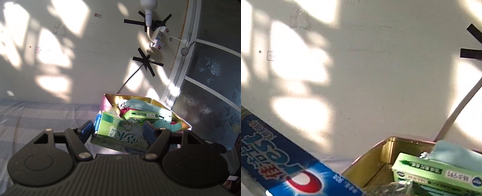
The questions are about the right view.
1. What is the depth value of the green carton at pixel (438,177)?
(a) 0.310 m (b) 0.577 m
a
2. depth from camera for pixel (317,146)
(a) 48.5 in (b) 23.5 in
b
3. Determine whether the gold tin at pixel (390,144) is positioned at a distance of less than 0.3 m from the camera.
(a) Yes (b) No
b
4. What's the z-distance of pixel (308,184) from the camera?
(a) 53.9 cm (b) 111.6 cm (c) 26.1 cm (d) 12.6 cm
d
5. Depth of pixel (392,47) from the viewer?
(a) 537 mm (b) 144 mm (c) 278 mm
a
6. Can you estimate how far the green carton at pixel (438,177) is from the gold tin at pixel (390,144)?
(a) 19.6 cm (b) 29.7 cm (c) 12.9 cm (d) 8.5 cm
a
